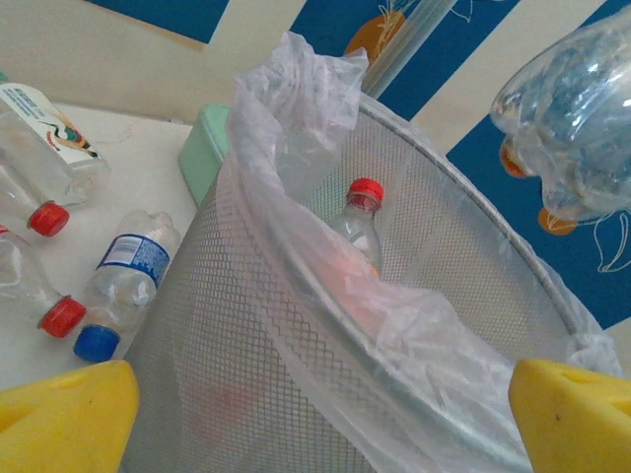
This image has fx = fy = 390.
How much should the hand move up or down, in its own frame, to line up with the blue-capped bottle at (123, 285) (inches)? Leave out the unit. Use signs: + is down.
4.5

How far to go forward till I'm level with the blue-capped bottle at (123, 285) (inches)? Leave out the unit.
8.5

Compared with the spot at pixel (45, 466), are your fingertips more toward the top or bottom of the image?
top

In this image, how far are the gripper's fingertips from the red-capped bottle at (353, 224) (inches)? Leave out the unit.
9.1

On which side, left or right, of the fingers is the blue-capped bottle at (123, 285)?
left

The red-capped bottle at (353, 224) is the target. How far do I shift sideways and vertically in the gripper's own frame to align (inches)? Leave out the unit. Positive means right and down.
1.1, 2.3

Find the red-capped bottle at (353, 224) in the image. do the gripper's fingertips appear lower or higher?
lower

